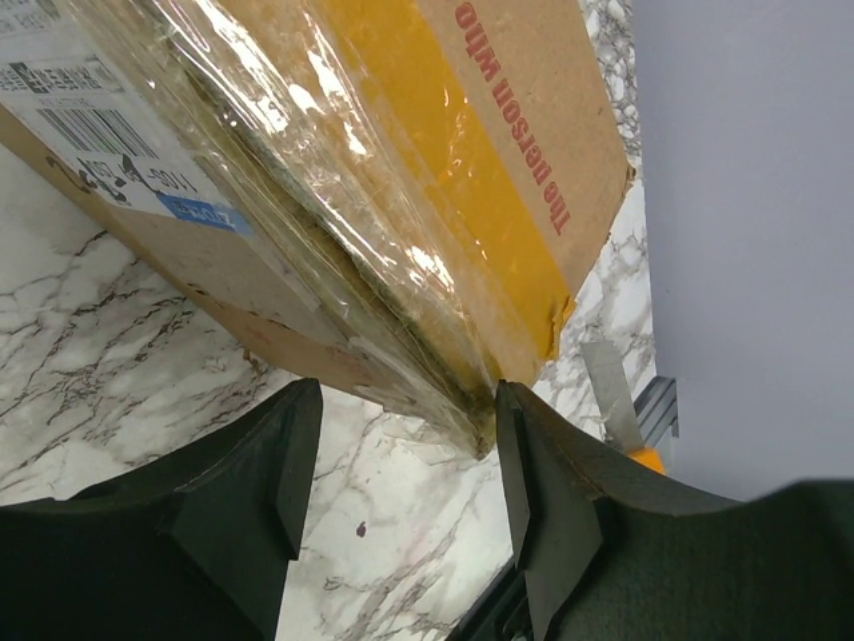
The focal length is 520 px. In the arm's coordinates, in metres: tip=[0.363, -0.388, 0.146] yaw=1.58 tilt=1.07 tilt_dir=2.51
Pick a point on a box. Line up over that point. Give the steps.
Box: pixel (383, 186)
Going straight down, the gripper lands at: (407, 393)
Offset right in the picture ≈ -0.026 m
Offset up in the picture ≈ 0.052 m
Picture right, in the arm's axes = (cos(yaw), sin(yaw)) = (cos(1.58), sin(1.58)) = (-0.009, 1.000)
Picture up, in the arm's axes = (-sin(yaw), cos(yaw)) = (-1.000, -0.009)
Move = offset right × picture right + offset up × picture up = -0.026 × (-0.009, 1.000) + 0.052 × (-1.000, -0.009) = (-0.052, -0.026) m
Target = tip + move = (0.363, -0.388) + (-0.052, -0.026) = (0.311, -0.414) m
Length of the move = √((-0.052)² + (-0.026)²) = 0.058 m
Lined up before the move (within 0.02 m)? 0.058 ≥ 0.02, so no
